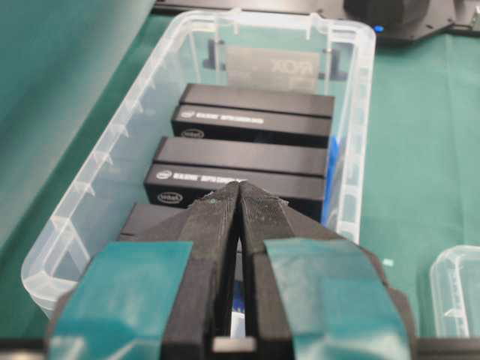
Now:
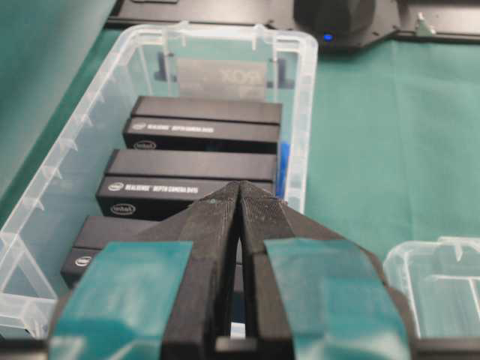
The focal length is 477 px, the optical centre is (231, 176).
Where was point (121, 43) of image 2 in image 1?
[173, 30]
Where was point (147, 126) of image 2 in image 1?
[195, 114]
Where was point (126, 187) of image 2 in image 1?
[174, 176]
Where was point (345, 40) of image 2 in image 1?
[397, 33]
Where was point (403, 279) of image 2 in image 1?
[454, 285]
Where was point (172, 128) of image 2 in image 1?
[220, 117]
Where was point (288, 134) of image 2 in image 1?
[339, 128]
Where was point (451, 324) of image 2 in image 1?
out of view
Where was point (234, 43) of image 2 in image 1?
[287, 33]
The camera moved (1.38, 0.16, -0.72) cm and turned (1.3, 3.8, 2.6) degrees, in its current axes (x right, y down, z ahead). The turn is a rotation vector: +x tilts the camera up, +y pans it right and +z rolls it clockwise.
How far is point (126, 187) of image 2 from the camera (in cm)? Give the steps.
Same point in image 1: (174, 176)
Lens distortion: small
With the camera's turn undone = (174, 176) rotated by (-1.3, -3.8, -2.6) degrees = (142, 190)
Parallax in x = 142 - 126 = 16 px
Pixels from centre = 142 - 231 = -89 px
Depth = (focal length × move right - pixels from centre × move ahead) / parallax = (477 × 1.38 - (-89) × (-0.72)) / 16 = (658.26 - 64.08) / 16 = 594.18 / 16 = 37.1 cm
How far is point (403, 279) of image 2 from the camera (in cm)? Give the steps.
Same point in image 1: (454, 285)
Lens distortion: small
With the camera's turn undone = (454, 285) rotated by (-1.3, -3.8, -2.6) degrees = (422, 284)
Parallax in x = 422 - 403 = 19 px
Pixels from centre = 422 - 231 = 191 px
Depth = (focal length × move right - pixels from centre × move ahead) / parallax = (477 × 1.38 - 191 × (-0.72)) / 19 = (658.26 - (-137.52)) / 19 = 795.78 / 19 = 41.9 cm
